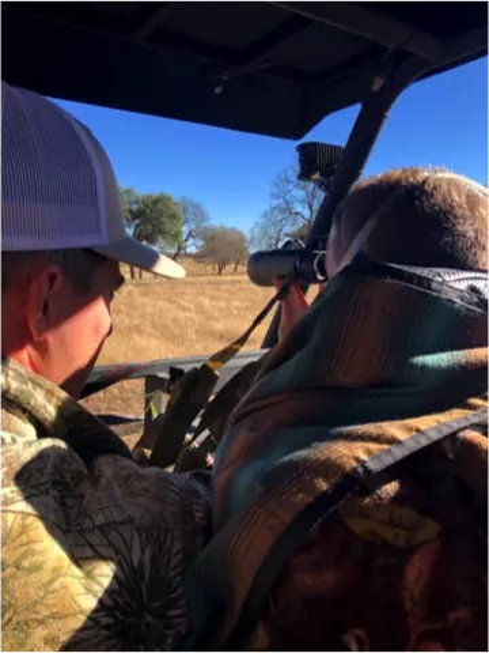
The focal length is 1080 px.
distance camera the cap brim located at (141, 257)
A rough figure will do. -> 97cm
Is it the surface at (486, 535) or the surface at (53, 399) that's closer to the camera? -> The surface at (486, 535)
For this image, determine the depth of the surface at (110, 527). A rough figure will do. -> 79cm
